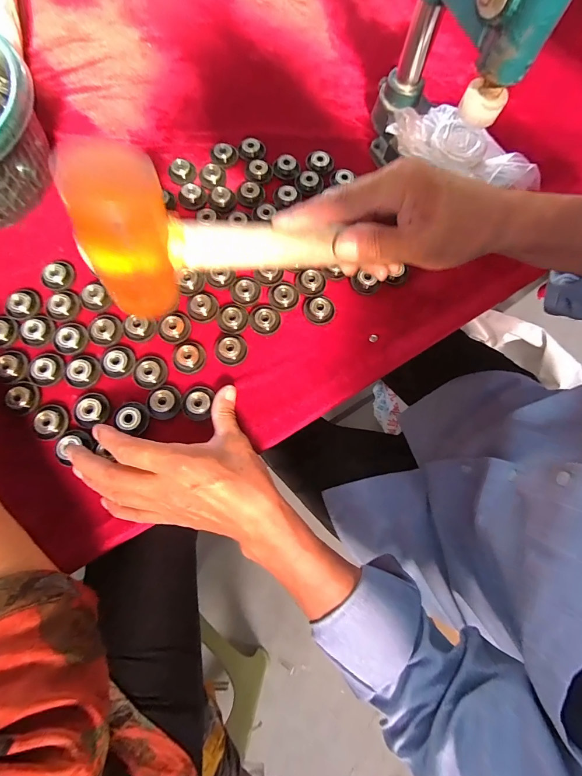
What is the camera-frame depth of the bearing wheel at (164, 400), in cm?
31.3
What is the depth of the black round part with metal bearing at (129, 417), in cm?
30.9
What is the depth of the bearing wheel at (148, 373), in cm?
32.2
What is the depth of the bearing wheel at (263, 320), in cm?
34.1
